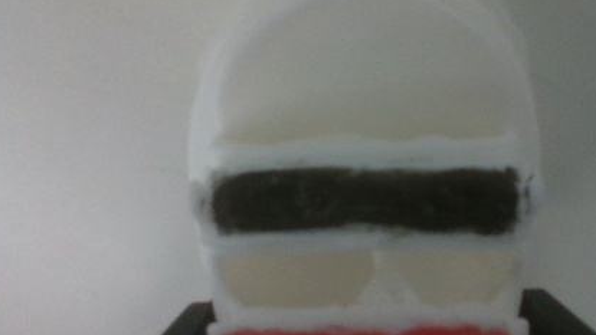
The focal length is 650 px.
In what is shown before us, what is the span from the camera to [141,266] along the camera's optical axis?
149 mm

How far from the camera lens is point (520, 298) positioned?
4.45 inches

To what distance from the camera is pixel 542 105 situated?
128mm

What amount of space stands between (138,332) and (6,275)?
3.2cm

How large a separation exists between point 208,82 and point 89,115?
4.5 cm

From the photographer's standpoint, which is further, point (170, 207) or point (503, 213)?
point (170, 207)

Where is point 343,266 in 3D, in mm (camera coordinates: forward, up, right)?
(90, -14, 6)

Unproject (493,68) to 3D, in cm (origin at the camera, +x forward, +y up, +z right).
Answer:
(9.1, 1.4, 2.8)

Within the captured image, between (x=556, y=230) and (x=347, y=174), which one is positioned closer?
(x=347, y=174)

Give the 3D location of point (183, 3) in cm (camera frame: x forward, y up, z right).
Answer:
(12.5, 3.1, -2.1)

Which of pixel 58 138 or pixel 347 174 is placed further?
pixel 58 138

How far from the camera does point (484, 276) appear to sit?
0.09 m

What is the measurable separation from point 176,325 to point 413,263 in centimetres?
4.3

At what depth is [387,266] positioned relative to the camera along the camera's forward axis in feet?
0.29

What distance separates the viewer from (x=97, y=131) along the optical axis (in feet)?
0.45

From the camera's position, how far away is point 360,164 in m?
0.09

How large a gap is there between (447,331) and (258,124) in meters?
0.04

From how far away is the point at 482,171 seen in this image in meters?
0.09

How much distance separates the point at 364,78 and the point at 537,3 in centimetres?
4.9

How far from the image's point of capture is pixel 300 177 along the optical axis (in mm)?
89
